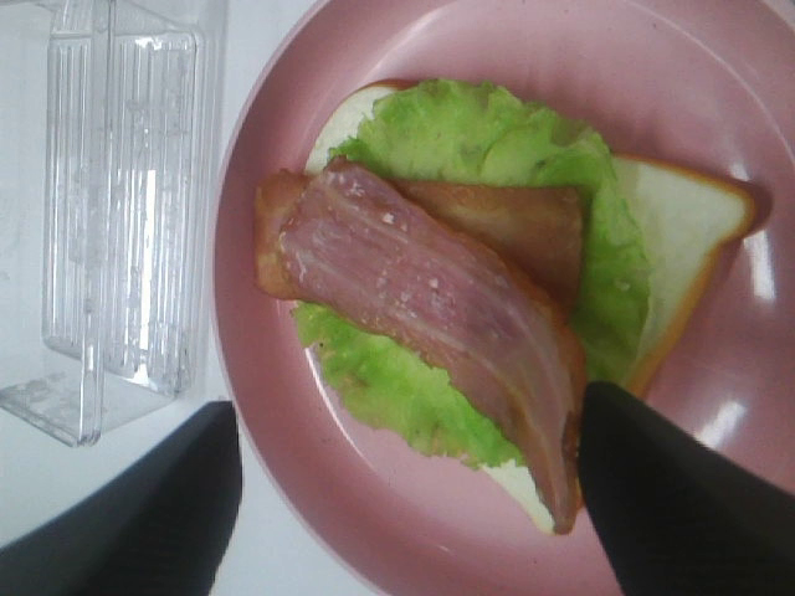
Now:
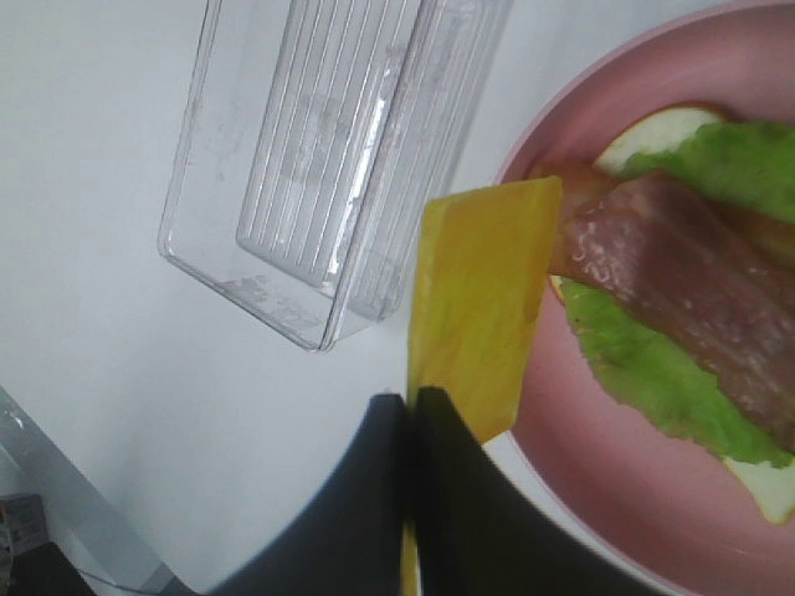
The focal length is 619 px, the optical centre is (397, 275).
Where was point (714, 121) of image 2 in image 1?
[387, 94]
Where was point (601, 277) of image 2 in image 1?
[319, 288]
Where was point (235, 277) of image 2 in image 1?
[24, 381]
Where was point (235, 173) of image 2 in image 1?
[27, 269]
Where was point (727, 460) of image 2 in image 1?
[484, 468]
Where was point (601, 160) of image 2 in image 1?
[309, 164]
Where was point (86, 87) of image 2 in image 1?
out of view
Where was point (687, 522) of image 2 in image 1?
[481, 553]
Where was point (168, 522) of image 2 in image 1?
out of view
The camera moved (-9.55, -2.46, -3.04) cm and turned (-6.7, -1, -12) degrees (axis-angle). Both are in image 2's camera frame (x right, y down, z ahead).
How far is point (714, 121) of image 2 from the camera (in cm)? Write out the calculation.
Match in image 1: (387, 94)
Lens distortion: small
With the camera's turn undone = (387, 94) rotated by (6.7, 1, 12) degrees = (445, 16)
Parallax in x = 445 - 714 = -269 px
Pixels from centre = 445 - 397 = 48 px
Depth = (focal length * move right - pixels from centre * move ahead) / parallax = (619 * (-9.55) - 48 * (-3.04)) / (-269) = (-5911.45 - (-145.92)) / (-269) = -5765.53 / (-269) = 21.4 cm
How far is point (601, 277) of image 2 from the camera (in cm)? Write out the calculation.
Match in image 1: (319, 288)
Lens distortion: small
With the camera's turn undone = (319, 288) rotated by (6.7, 1, 12) degrees = (336, 201)
Parallax in x = 336 - 601 = -265 px
Pixels from centre = 336 - 397 = -61 px
Depth = (focal length * move right - pixels from centre * move ahead) / parallax = (619 * (-9.55) - (-61) * (-3.04)) / (-265) = (-5911.45 - 185.44) / (-265) = -6096.89 / (-265) = 23.0 cm
